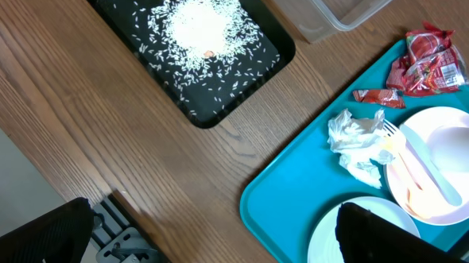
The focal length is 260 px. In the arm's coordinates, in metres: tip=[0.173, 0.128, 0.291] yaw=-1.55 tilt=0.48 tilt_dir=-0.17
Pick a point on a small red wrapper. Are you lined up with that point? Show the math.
Small red wrapper: pixel (385, 97)
Going straight down, the gripper lands at: (195, 145)
Gap right in the image ≈ 0.288 m
Gap up in the image ≈ 0.076 m
Image right, in the arm's axes = (cos(yaw), sin(yaw)) = (cos(-1.55), sin(-1.55)) = (0.021, -1.000)
Image up, in the arm's axes = (-sin(yaw), cos(yaw)) = (1.000, 0.021)
Move = gap right · image right + gap up · image up = 0.288 · (0.021, -1.000) + 0.076 · (1.000, 0.021) = (0.082, -0.286) m
Goal = tip + move = (0.173, 0.128) + (0.082, -0.286) = (0.255, -0.158) m
Length of the move = √(0.082² + (-0.286)²) = 0.298 m
Lined up (within 0.02 m)? 0.298 ≥ 0.02, so no
